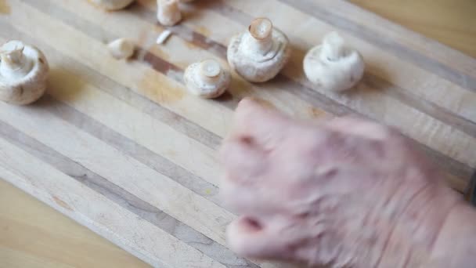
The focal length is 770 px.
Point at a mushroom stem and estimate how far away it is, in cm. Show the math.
Pixel: (261, 35)
Edge pixels: (260, 18), (263, 54)
Apparent size = √((263 - 260)² + (54 - 18)²) = 36 px
Actual size ≈ 2.2 cm
Distance from the camera = focal length · actual size / apparent size = 770 · 2.2 / 36 = 47.1 cm
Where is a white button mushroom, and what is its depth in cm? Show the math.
Pixel: (258, 52)
Edge pixels: (236, 71), (280, 31)
Apparent size = √((280 - 236)² + (71 - 31)²) = 59 px
Actual size ≈ 3.7 cm
Distance from the camera = focal length · actual size / apparent size = 770 · 3.7 / 59 = 48.3 cm
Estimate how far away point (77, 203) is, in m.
0.465
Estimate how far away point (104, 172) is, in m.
0.473
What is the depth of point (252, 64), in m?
0.482
